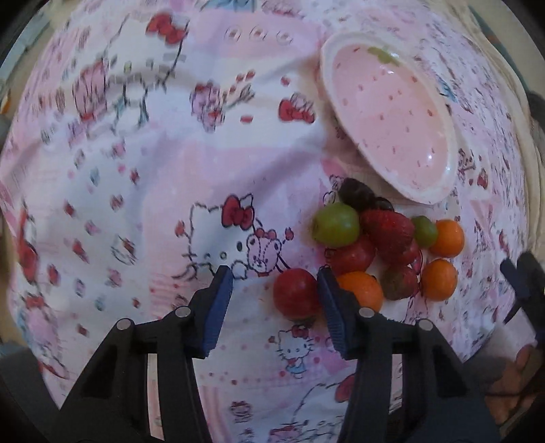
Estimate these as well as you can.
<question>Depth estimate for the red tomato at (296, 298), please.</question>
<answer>4.5 inches</answer>
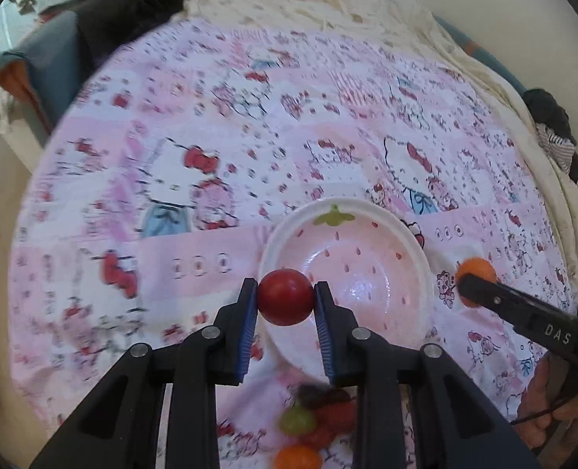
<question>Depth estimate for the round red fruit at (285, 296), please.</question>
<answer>4.2 inches</answer>
